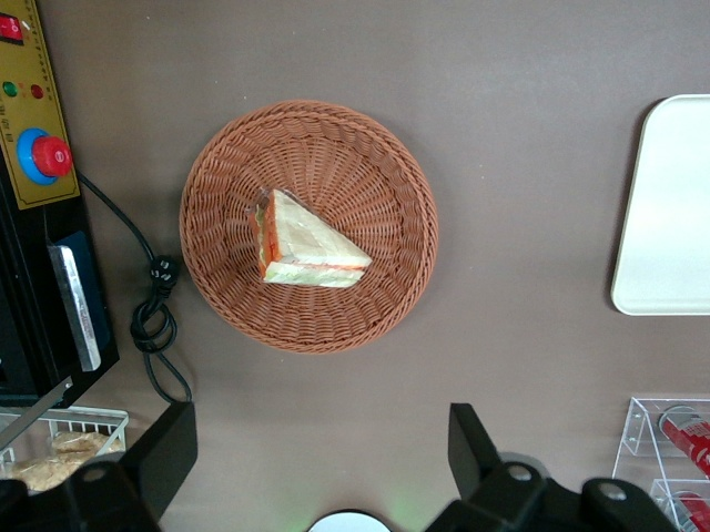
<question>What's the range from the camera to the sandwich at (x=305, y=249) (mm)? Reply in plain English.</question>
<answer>The sandwich at (x=305, y=249) is at a depth of 436 millimeters.</answer>
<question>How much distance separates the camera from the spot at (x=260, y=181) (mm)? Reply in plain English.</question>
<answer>The depth of the spot at (x=260, y=181) is 503 millimeters.</answer>
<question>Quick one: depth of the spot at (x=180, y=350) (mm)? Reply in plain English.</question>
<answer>The camera sees the spot at (x=180, y=350) at a depth of 601 millimeters.</answer>
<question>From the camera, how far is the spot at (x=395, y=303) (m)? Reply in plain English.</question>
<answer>Measured from the camera, the spot at (x=395, y=303) is 0.516 meters away.</answer>
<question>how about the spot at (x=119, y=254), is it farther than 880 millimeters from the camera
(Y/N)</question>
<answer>N</answer>
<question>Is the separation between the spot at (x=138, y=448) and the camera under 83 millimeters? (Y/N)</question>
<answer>N</answer>
